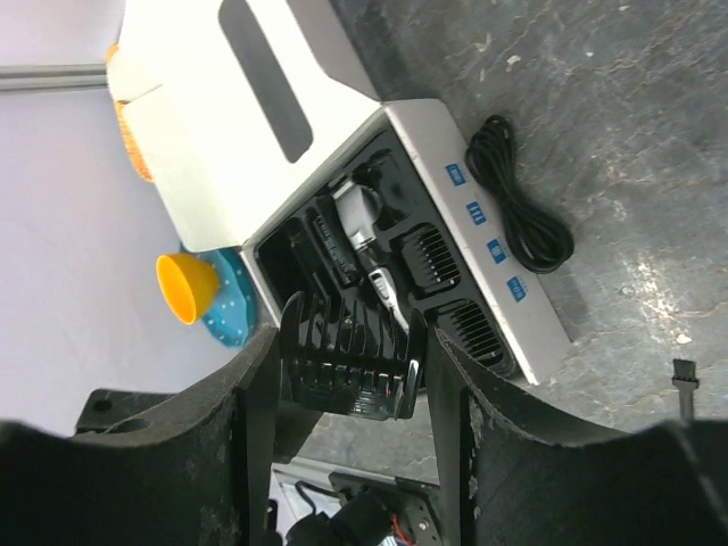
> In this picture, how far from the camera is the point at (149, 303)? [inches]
From the lens, the point at (149, 303) is about 29.0 in away.
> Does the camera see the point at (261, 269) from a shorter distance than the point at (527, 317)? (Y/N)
N.
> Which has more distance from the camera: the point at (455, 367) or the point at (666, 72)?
Comparing the point at (666, 72) with the point at (455, 367), the object at greater depth is the point at (666, 72).
